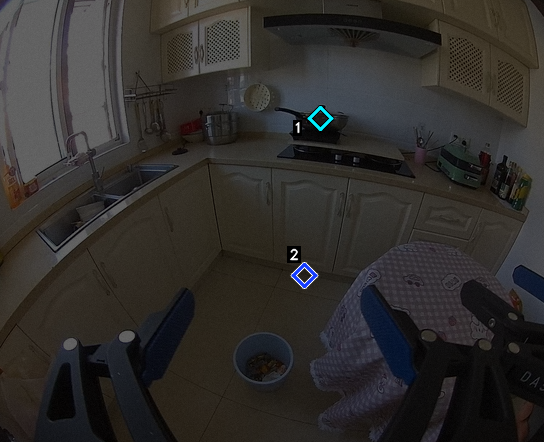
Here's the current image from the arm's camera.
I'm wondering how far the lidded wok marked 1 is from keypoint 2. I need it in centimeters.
About 103.1 centimetres, straight-line.
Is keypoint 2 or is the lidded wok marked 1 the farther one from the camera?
Keypoint 2 lies farther out.
